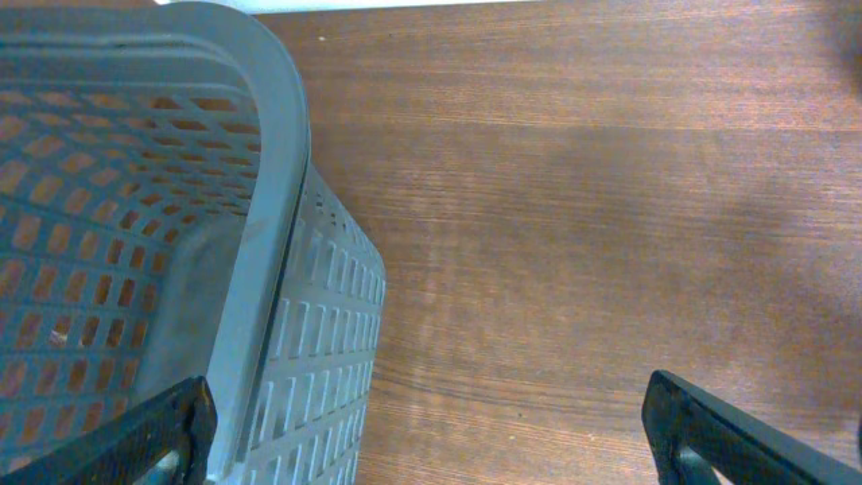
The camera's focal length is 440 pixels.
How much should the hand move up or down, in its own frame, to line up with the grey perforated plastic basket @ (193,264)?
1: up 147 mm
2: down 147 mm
2
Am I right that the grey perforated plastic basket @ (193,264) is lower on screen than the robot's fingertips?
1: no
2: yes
1
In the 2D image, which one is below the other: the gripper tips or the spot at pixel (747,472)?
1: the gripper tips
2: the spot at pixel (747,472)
2
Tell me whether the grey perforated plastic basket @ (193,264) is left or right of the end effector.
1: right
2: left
2
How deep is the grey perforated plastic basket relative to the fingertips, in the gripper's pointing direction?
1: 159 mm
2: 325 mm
2
